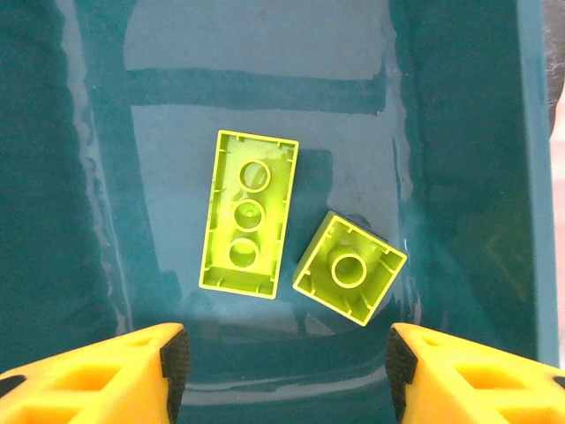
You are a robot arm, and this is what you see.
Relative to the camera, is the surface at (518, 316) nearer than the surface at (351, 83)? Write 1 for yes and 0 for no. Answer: 1
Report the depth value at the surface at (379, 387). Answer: 14.8 cm
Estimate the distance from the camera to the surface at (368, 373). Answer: 15.3 cm
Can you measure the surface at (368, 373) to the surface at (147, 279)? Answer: 10.7 cm
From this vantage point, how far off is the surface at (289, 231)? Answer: 15.0 cm
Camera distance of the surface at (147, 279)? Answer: 15.5 cm
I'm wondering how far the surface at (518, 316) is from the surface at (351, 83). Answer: 10.3 cm
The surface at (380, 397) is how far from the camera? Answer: 14.3 cm
